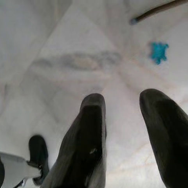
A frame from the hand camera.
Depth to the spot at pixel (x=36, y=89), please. About 68.3cm.
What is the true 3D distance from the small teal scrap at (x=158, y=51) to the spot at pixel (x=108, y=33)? About 22.3cm.
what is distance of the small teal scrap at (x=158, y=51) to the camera About 61.7cm.
